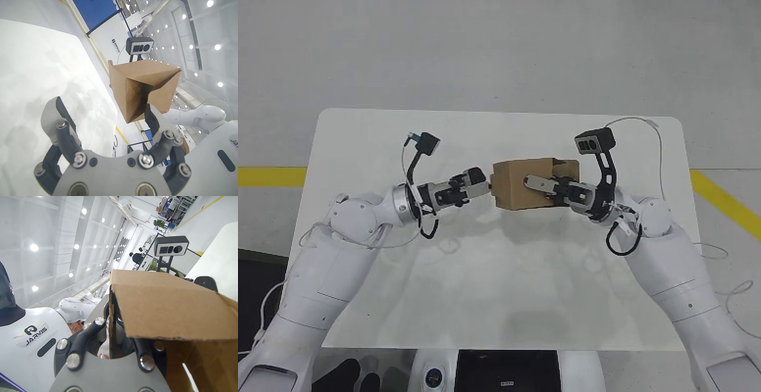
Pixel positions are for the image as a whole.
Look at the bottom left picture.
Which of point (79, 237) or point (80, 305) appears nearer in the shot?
point (80, 305)

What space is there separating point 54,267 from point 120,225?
180.15 inches

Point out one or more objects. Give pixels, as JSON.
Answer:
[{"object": "carton", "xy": [171, 311]}]

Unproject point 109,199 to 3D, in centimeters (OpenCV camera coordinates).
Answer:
(-44.1, -428.4, 408.8)

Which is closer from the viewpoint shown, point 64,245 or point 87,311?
point 87,311

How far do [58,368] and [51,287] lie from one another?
5153 millimetres

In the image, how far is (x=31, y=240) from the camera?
2783mm

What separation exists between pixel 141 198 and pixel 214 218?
3643 millimetres

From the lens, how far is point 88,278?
19.284ft

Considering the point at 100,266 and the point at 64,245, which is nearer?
the point at 64,245

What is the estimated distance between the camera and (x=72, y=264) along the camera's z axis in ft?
15.405

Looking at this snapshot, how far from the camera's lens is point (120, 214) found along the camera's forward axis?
532.9 centimetres

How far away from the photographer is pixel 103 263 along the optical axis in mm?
6480

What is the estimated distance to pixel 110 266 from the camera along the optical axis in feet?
21.201

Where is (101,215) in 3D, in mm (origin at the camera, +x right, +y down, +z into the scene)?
(-827, -3717, 4340)

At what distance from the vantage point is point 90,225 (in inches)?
166.17

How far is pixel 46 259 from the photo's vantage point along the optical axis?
3.575 metres

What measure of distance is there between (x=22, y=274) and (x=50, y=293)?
1.454m
